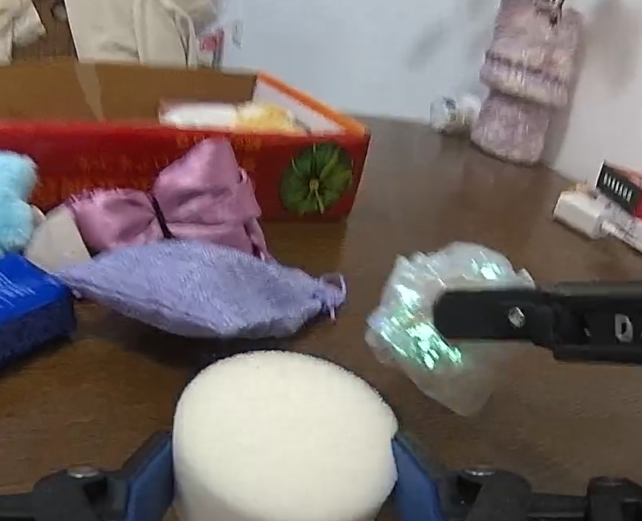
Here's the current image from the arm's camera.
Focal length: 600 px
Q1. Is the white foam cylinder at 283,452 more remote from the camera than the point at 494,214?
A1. Nope.

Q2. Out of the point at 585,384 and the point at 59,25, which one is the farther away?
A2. The point at 59,25.

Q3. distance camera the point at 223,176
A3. About 32.1 cm.

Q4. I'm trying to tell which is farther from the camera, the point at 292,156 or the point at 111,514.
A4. The point at 292,156.

